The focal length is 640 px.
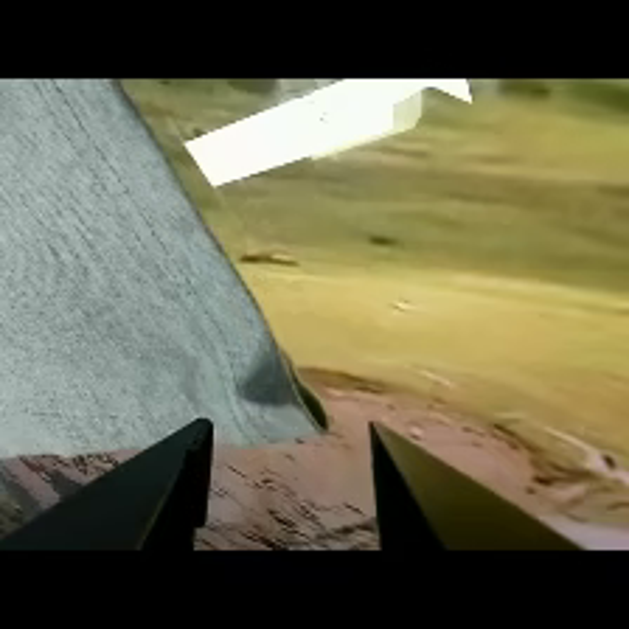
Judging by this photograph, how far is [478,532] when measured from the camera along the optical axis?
0.127 m

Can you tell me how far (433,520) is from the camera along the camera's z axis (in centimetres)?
13.6

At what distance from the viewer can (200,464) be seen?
183mm

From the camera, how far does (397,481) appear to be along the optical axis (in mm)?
161

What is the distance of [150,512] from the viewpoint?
14.0cm

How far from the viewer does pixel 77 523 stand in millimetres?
128

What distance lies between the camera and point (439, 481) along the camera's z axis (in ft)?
0.489

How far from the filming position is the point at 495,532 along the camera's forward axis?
12.7 cm

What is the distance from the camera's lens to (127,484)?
0.474 feet
